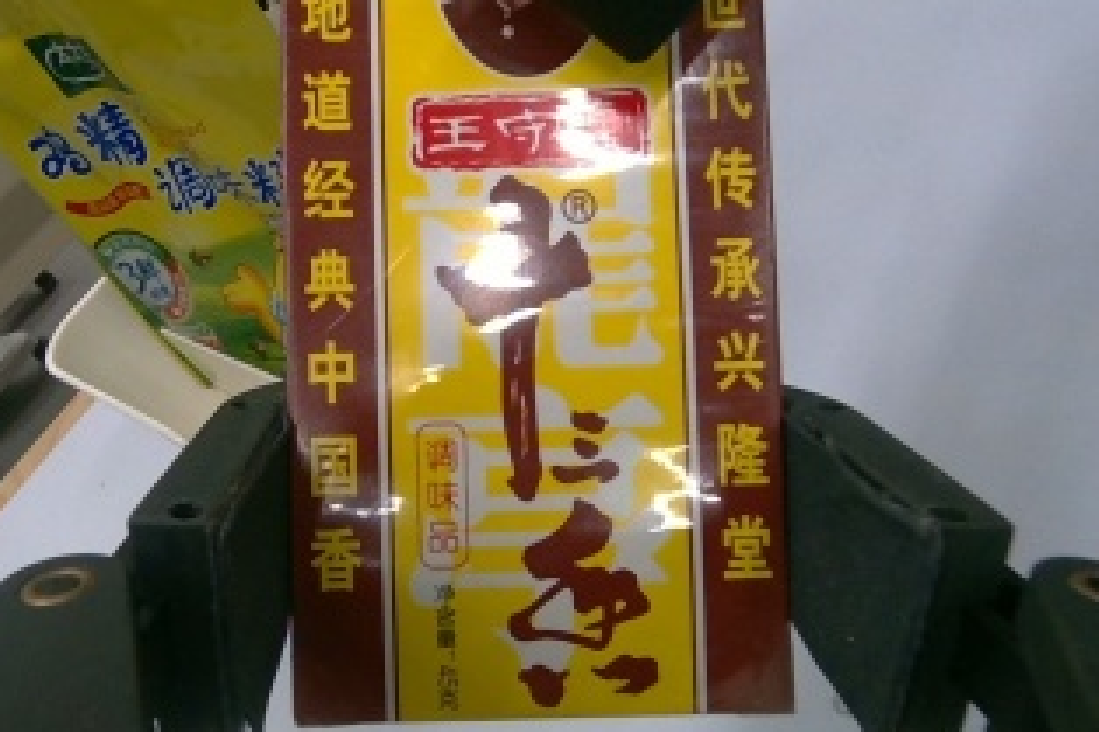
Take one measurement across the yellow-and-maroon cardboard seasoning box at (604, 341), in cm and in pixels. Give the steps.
Physical span ≈ 5.1 cm
Edge pixels: (291, 349), (774, 338)
Span in pixels = √((774 − 291)² + (349 − 338)²) = 483 px
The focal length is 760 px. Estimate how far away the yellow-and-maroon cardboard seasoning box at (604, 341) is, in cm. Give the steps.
Distance from the camera = focal length × physical span / span in pixels = 760 × 5.1 / 483 = 8.0 cm
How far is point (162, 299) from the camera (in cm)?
29.2
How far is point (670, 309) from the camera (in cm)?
8.0
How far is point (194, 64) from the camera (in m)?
0.206
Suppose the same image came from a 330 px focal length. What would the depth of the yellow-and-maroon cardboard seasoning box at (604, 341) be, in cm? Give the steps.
Distance from the camera = focal length × physical span / span in pixels = 330 × 5.1 / 483 = 3.5 cm
